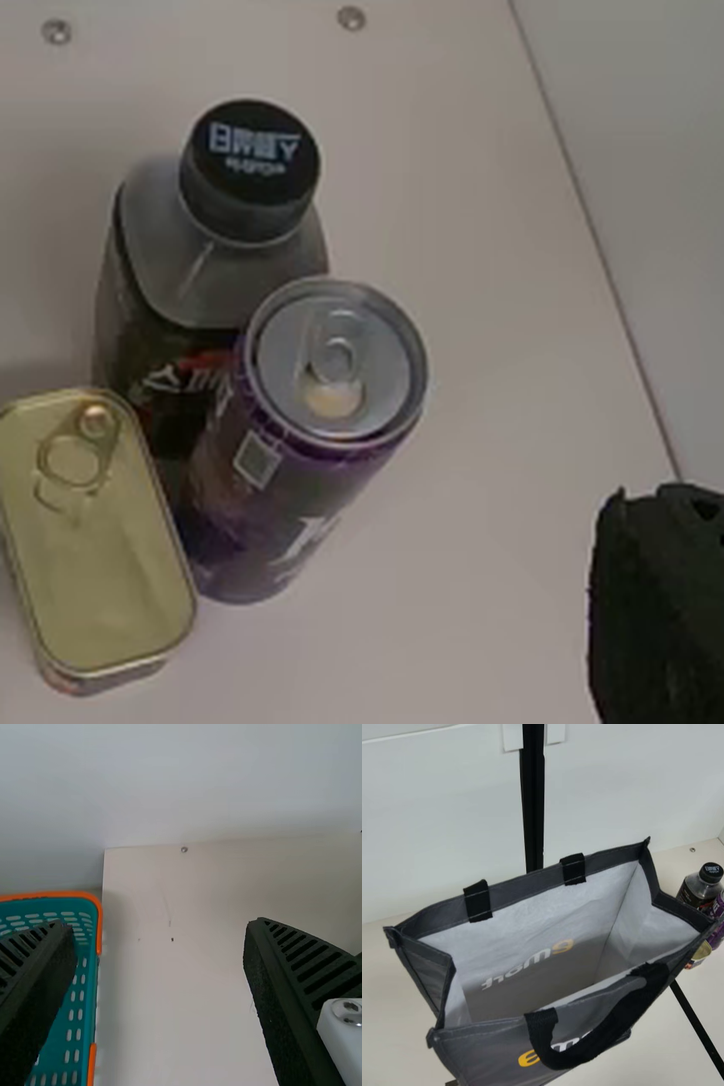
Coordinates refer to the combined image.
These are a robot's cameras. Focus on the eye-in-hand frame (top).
What distance separates the bottle near (198, 279) from the camera, in inches? Leave out the unit.
16.0
Pixel (651, 100) or pixel (130, 499), which one's closer?
pixel (130, 499)
Depth to pixel (75, 22), please. Answer in inches. Leave out the unit.
23.6
